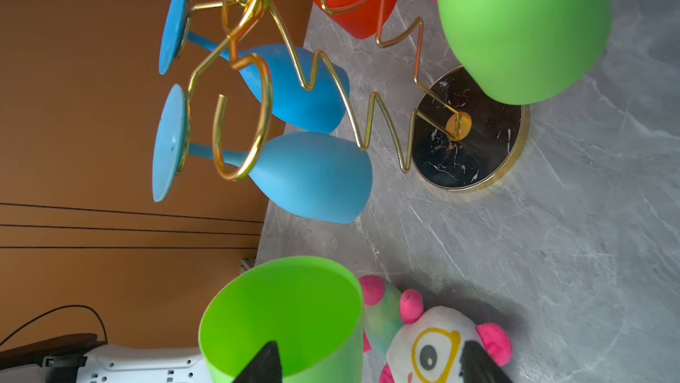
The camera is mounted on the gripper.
distance from camera to the disc near (465, 164)? Use cm. -> 34.8 cm
Would the gripper have to move left or right to meet the disc near (465, 164)? -> right
